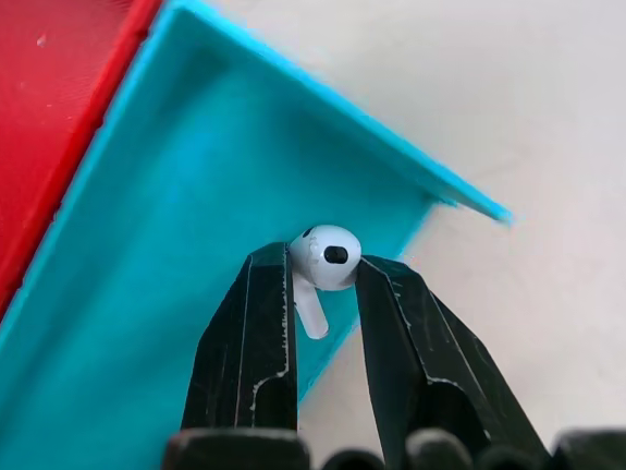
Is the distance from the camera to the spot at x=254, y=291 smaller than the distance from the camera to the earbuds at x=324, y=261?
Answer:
yes
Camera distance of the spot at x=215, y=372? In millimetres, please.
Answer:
It's about 62 mm away.
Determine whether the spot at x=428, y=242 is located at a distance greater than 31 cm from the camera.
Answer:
no
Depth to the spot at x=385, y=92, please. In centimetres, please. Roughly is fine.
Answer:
Estimated at 12 cm.
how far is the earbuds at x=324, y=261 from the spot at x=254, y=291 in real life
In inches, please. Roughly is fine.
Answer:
Approximately 1 in.
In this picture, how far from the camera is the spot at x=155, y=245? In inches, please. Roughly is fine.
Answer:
It's about 4 in away.
